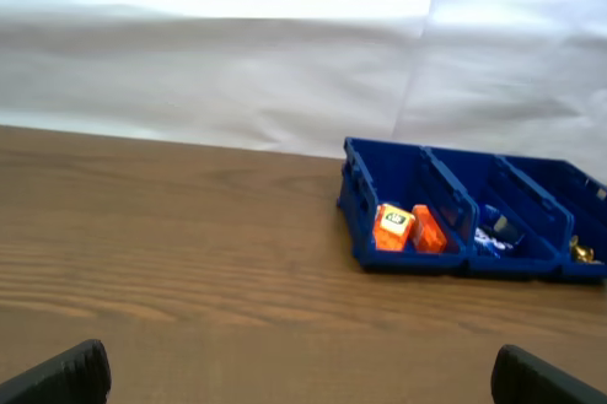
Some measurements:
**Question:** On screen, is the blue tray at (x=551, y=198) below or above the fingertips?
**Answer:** above

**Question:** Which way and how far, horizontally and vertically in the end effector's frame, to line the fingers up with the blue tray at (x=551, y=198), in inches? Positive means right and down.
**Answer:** 9.5, 3.3

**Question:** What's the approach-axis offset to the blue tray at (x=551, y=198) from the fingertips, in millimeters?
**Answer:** 315

